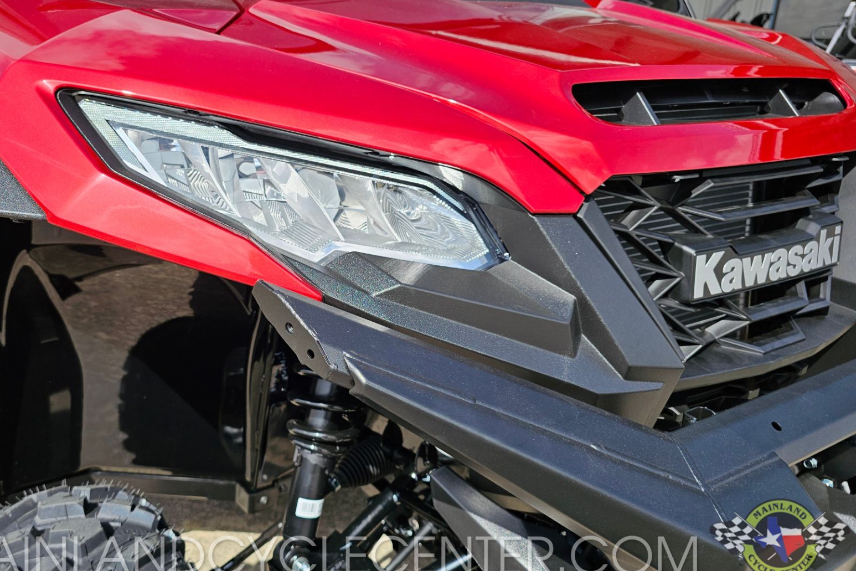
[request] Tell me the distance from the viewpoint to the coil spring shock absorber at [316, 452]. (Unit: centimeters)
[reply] 118.9 centimeters
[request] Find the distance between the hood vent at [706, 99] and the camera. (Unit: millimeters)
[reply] 1134 millimeters
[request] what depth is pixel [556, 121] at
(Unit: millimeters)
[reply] 1015 millimeters
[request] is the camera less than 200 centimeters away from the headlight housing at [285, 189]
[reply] yes
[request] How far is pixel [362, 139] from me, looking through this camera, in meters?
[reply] 0.987 meters
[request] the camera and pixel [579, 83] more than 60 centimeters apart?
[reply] yes
